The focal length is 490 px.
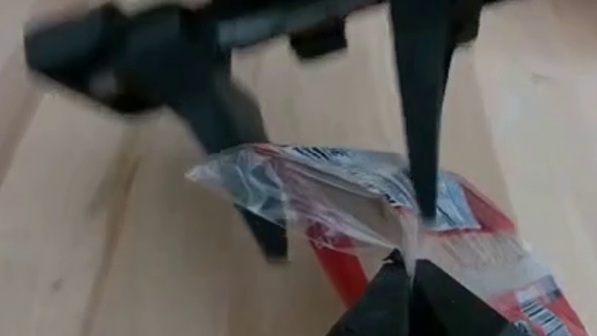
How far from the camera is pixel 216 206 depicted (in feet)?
0.709

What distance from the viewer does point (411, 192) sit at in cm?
14.0

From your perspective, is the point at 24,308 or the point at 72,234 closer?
the point at 24,308

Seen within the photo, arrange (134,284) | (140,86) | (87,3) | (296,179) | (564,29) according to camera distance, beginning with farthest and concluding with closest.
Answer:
(564,29)
(87,3)
(134,284)
(140,86)
(296,179)

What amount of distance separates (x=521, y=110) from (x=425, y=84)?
19.0 cm

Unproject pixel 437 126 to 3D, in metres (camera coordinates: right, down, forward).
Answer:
(0.042, -0.012, 0.144)

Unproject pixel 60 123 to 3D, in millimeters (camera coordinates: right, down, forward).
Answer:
(-105, -19, 230)

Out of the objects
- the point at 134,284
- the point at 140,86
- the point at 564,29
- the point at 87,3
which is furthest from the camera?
the point at 564,29

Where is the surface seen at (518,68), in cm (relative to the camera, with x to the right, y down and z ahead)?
(15.5, -7.1, 33.1)

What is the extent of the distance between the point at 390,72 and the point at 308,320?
16.9 centimetres

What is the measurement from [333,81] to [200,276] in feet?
0.460

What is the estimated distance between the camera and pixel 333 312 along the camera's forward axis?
0.639ft

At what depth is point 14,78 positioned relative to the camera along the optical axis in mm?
241

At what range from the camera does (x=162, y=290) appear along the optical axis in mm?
189

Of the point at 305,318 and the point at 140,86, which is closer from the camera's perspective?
the point at 140,86

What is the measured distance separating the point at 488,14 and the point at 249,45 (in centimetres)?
25.7

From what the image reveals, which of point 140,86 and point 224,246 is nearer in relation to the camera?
point 140,86

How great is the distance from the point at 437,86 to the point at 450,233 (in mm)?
45

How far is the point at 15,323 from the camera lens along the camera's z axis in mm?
174

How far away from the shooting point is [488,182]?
0.844ft

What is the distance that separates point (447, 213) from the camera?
14.7 cm

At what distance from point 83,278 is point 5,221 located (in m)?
0.039

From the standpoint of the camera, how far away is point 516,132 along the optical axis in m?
0.287
